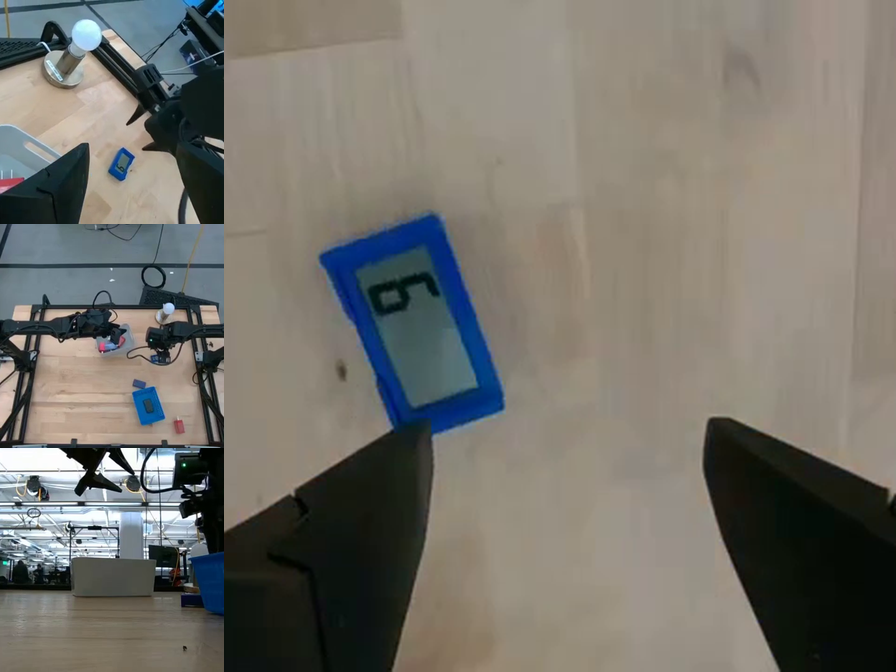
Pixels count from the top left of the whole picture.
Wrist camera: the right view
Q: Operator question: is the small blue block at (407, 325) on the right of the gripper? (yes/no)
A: No.
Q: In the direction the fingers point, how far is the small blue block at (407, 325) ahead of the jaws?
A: About 6.7cm.
